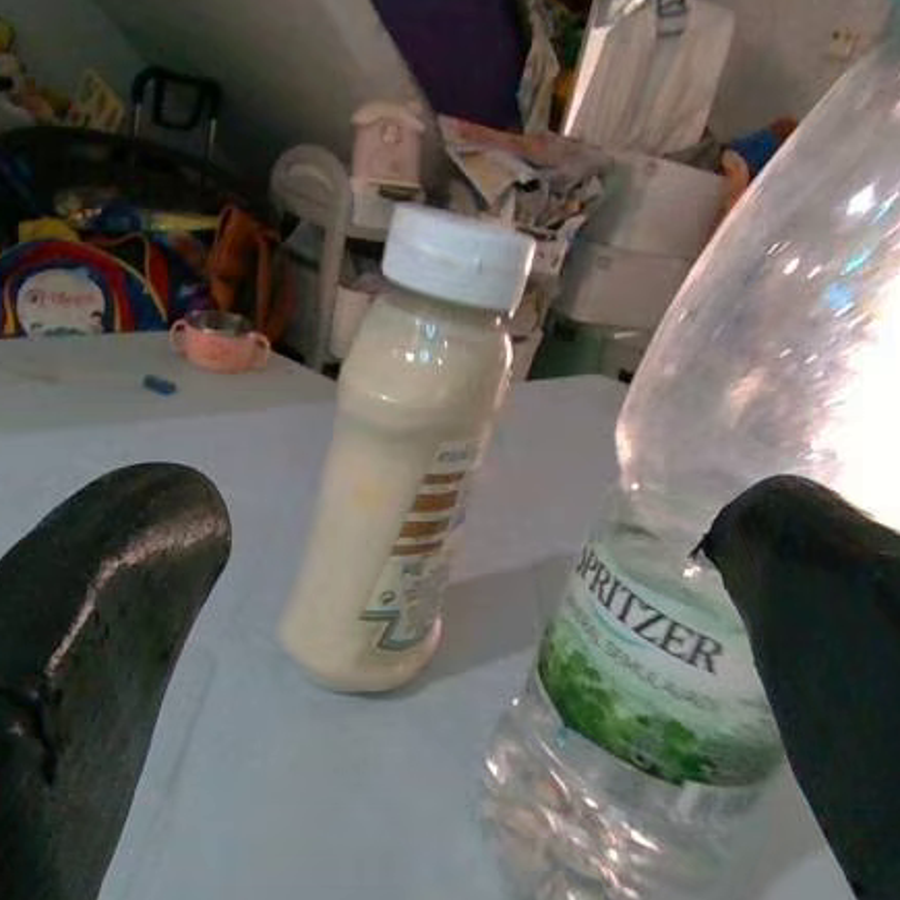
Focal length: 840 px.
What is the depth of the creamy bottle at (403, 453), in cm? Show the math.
Real size ≈ 13.5 cm
Endpoints: (339, 689), (469, 218)
Size in the image = √((469 − 339)² + (689 − 218)²) = 489 px
Distance from the camera = focal length × real size ÷ size in the image = 840 × 13.5 ÷ 489 = 23.2 cm
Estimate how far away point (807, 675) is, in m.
0.083
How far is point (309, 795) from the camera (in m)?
0.207
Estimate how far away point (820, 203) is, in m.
0.131
